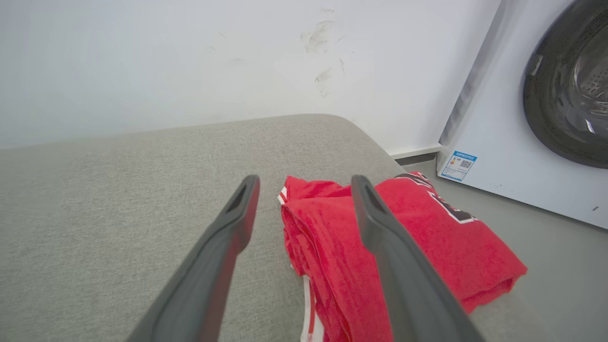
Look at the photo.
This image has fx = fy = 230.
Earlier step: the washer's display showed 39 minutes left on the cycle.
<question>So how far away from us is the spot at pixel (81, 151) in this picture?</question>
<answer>The z-distance from the camera to the spot at pixel (81, 151) is 0.324 m.</answer>
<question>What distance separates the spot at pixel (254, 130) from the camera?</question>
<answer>The image puts the spot at pixel (254, 130) at a depth of 0.393 m.</answer>
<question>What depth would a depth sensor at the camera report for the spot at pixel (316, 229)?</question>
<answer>The camera sees the spot at pixel (316, 229) at a depth of 0.181 m.</answer>
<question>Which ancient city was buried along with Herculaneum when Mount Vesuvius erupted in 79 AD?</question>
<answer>Pompeii was buried in that eruption.</answer>
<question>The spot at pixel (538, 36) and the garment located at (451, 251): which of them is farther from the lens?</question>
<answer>Of the spot at pixel (538, 36) and the garment located at (451, 251), the one sitting further away is the spot at pixel (538, 36).</answer>
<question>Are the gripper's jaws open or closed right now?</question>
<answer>The gripper is open, with a clear gap between its two fingers.</answer>
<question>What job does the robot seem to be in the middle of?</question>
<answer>Picking up a piece of laundry</answer>
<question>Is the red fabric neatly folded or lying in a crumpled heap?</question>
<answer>Lying in a crumpled heap</answer>
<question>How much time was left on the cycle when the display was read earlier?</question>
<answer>39 minutes</answer>
